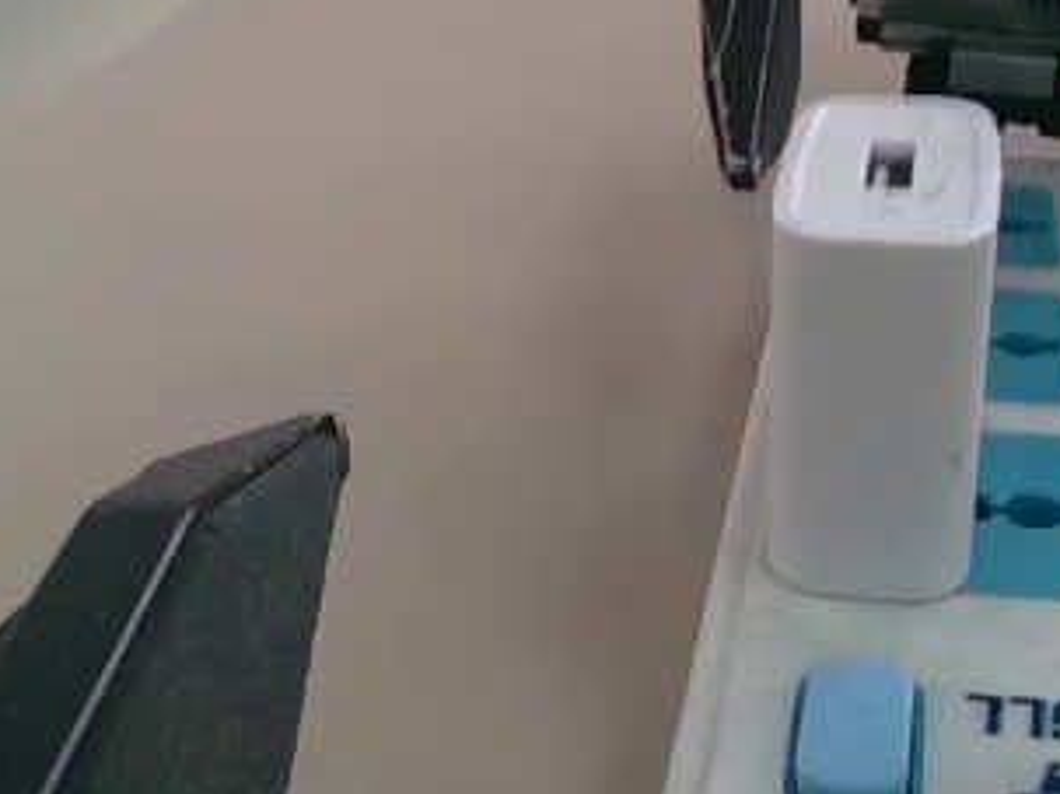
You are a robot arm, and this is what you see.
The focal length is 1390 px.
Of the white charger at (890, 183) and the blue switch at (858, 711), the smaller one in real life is the blue switch.
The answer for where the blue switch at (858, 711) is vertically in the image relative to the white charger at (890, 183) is down.
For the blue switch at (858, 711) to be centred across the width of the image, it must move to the left.
